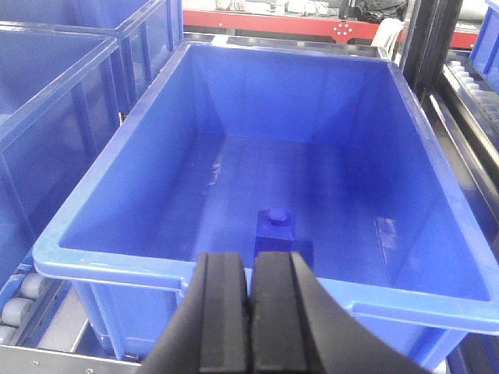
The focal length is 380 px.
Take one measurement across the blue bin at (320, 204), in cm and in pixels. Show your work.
Real size ≈ 35.3 cm
Edge pixels: (70, 196), (469, 210)
Size in the image = √((469 − 70)² + (210 − 196)²) = 399 px
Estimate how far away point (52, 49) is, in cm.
67.6
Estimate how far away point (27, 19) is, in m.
0.89
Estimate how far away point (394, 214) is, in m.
0.50
